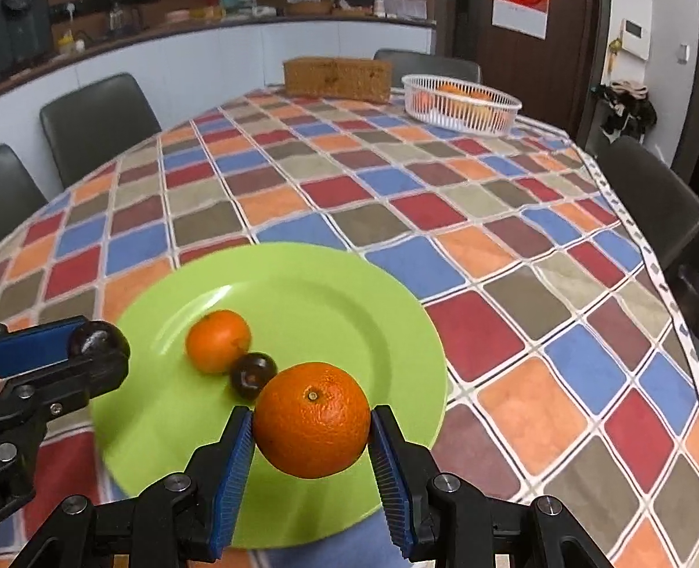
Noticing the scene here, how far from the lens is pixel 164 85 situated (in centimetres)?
108.7

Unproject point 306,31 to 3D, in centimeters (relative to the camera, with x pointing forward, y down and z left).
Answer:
(153.6, -134.3, 18.4)

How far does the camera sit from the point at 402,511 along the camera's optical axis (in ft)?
0.23

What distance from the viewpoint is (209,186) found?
1.346 ft

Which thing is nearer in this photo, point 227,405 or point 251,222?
point 227,405

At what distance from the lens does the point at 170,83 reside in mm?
1114

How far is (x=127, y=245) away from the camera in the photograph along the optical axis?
0.32 meters

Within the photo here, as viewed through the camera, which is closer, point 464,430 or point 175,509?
point 175,509

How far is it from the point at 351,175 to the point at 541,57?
6.823ft

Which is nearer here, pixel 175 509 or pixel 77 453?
pixel 175 509

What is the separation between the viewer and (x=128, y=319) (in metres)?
0.22

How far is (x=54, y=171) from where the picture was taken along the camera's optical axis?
0.74 meters

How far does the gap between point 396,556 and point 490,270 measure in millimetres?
247

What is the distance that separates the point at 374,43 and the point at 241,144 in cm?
144.6

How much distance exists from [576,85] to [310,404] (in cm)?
243.3

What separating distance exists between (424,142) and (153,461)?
1.889 feet

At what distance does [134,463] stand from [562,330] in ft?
1.04

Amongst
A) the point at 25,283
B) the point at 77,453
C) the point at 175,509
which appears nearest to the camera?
the point at 175,509

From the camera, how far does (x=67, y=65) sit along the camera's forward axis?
66.8 centimetres

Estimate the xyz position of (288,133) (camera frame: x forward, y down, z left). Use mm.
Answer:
(563, -256, 98)

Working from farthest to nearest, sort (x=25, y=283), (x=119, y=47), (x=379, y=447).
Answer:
(x=119, y=47)
(x=25, y=283)
(x=379, y=447)

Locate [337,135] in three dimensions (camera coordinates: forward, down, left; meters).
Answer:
(0.560, -0.248, 0.016)

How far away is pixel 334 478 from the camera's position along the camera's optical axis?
6.12 inches
